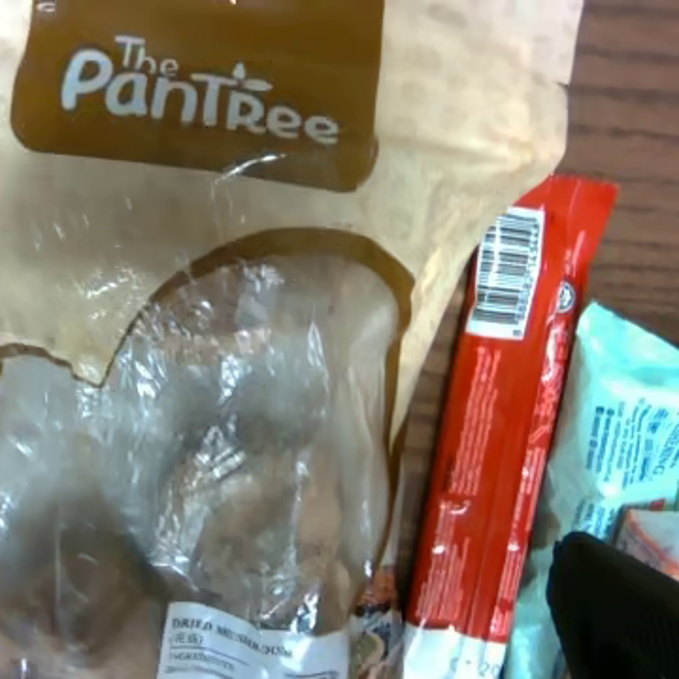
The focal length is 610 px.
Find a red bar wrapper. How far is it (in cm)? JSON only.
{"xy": [540, 242], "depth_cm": 14.8}
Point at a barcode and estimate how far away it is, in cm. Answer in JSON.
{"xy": [506, 261], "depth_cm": 14.8}
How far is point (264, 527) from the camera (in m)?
0.140
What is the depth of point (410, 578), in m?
0.172
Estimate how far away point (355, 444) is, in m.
0.144
